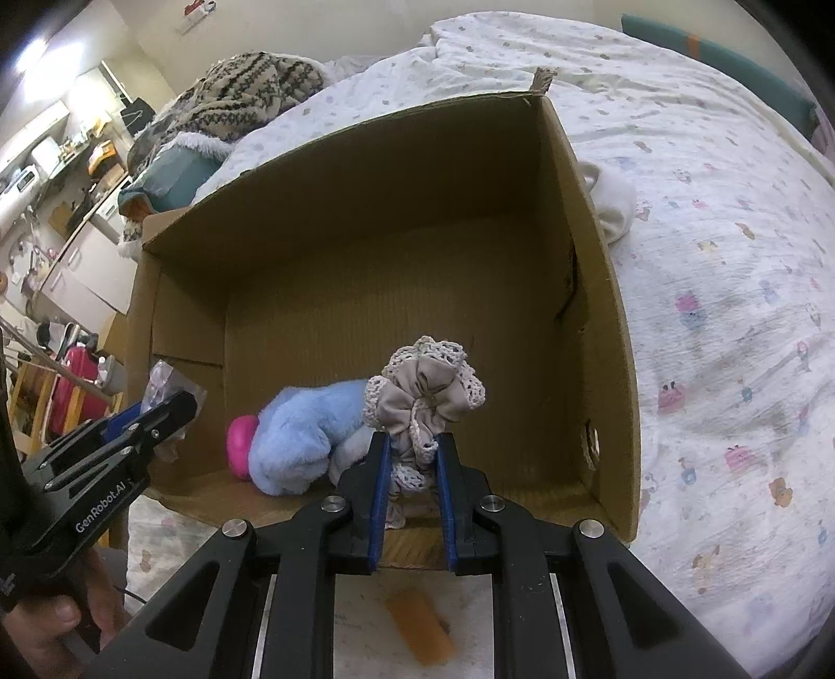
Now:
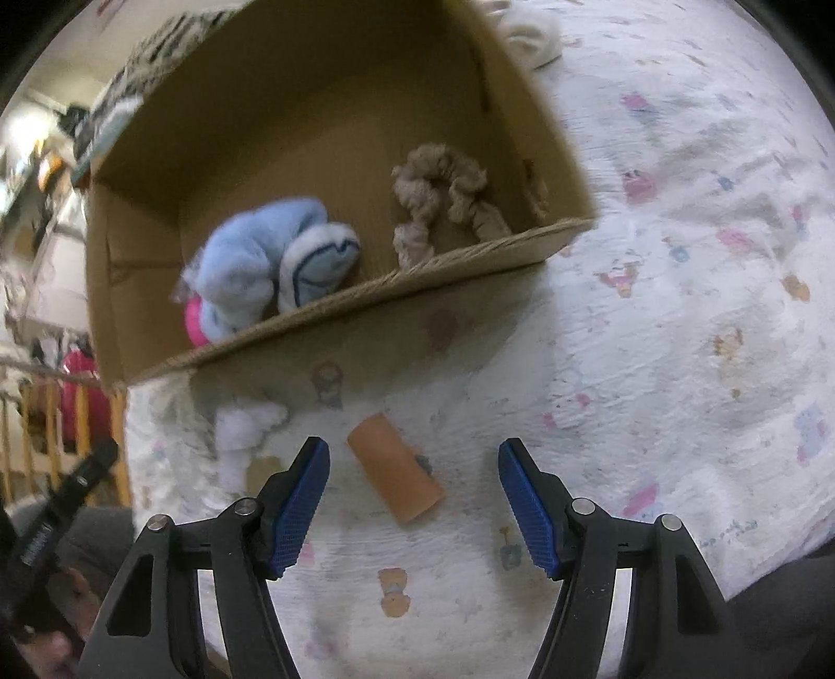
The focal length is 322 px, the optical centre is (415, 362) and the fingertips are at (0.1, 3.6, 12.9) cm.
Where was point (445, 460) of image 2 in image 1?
[464, 627]
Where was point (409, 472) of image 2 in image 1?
[434, 633]
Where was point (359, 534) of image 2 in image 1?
[377, 663]
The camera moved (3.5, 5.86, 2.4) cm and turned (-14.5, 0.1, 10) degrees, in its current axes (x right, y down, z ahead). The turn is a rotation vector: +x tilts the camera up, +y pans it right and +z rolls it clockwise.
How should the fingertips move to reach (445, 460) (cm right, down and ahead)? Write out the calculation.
In image 1: (464, 627)
Lens distortion: too large to triangulate
Depth ~ 13.9 cm
Right of the camera ~ 1.3 cm
Down from the camera ~ 4.4 cm
Offset = (right, down, depth) - fingertips = (1.3, 4.4, 13.9) - (0.1, 3.6, 12.9) = (1.2, 0.8, 1.0) cm
Between the fingers? maybe
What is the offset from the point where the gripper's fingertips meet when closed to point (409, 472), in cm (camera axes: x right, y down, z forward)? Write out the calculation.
In image 1: (434, 633)
Lens distortion: too large to triangulate
Depth ~ 13.9 cm
Right of the camera ~ -0.3 cm
Down from the camera ~ 5.0 cm
Offset = (right, down, depth) - fingertips = (-0.3, 5.0, 13.9) - (0.1, 3.6, 12.9) = (-0.4, 1.4, 1.0) cm
Between the fingers? maybe
